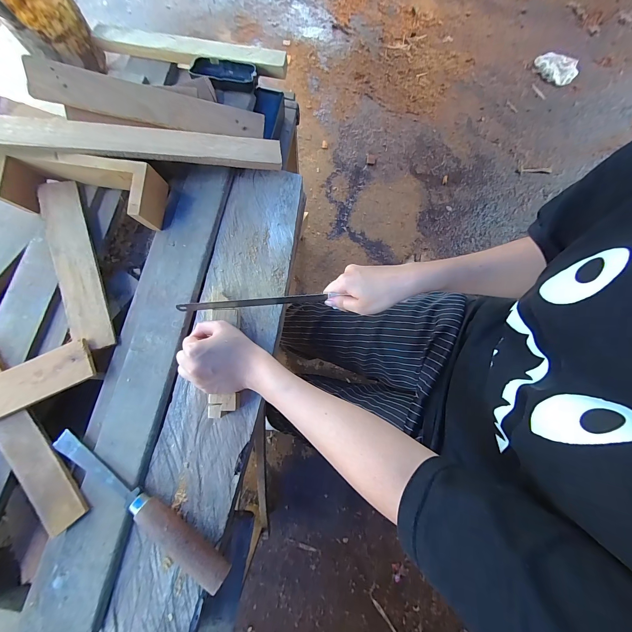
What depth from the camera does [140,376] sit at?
380mm

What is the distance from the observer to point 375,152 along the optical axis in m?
1.320

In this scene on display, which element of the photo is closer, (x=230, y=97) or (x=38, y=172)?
(x=38, y=172)

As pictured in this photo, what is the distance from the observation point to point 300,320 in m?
0.565

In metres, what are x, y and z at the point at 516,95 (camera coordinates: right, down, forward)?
(1.062, -1.165, 1.487)

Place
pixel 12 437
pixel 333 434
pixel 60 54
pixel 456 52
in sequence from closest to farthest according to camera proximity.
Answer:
pixel 333 434, pixel 12 437, pixel 60 54, pixel 456 52

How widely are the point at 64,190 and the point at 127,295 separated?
0.182 m

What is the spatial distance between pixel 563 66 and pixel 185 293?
7.618 feet

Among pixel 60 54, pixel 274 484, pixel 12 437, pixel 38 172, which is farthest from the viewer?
pixel 274 484

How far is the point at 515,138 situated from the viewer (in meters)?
1.384

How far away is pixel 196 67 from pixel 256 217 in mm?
309

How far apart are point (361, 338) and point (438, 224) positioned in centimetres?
96.4

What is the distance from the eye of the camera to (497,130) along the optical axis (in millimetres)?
1397

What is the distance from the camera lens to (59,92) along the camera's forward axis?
39.3cm

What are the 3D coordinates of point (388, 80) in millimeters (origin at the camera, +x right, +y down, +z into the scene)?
(375, -1212, 1450)

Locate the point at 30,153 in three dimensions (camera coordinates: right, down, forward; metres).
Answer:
(-0.387, -0.221, 0.382)

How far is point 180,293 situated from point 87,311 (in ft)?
0.420

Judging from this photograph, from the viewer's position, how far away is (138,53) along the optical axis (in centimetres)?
51.3

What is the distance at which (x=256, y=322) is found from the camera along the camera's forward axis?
41.3 centimetres

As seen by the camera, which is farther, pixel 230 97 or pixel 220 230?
pixel 230 97

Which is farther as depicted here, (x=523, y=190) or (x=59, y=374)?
(x=523, y=190)

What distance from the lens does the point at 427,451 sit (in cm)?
26.3

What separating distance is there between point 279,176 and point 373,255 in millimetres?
773
